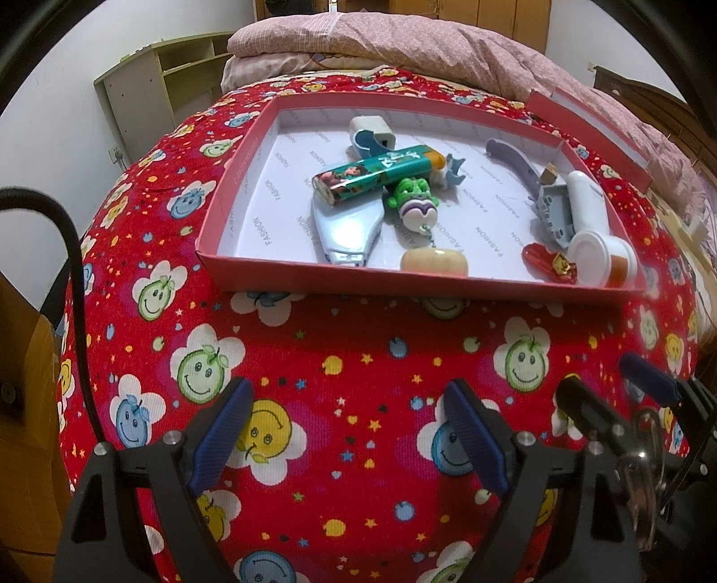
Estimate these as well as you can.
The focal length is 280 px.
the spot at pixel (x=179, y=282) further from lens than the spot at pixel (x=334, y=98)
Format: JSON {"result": false}
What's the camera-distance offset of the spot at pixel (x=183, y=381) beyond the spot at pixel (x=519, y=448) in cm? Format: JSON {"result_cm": 5.2}
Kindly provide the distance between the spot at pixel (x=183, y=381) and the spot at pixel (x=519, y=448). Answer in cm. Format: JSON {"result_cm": 14.2}
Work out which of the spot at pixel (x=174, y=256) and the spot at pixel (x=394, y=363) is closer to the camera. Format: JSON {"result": "spot at pixel (x=394, y=363)"}
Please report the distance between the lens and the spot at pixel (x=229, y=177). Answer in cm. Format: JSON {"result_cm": 13.0}
